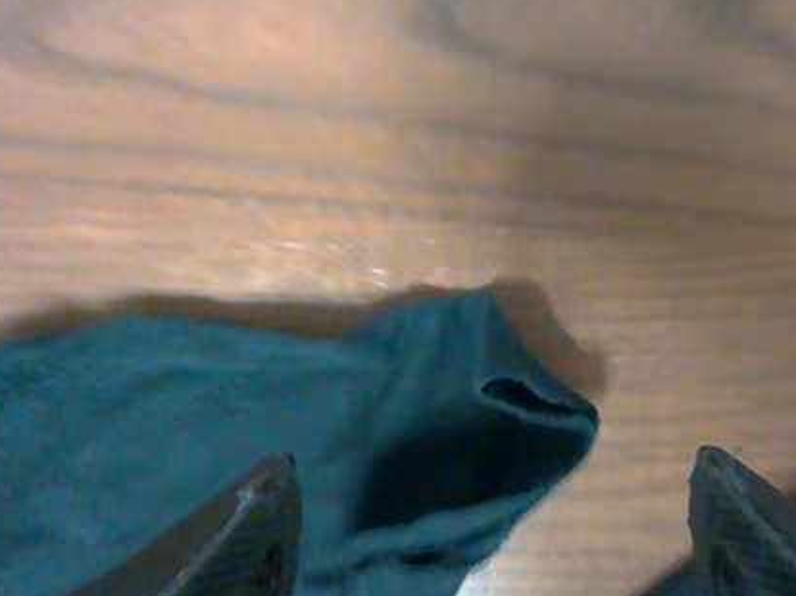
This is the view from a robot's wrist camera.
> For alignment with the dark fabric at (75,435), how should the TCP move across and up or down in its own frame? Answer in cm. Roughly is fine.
left by 13 and down by 5
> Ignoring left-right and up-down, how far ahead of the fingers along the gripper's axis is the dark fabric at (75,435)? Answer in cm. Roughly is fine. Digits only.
8
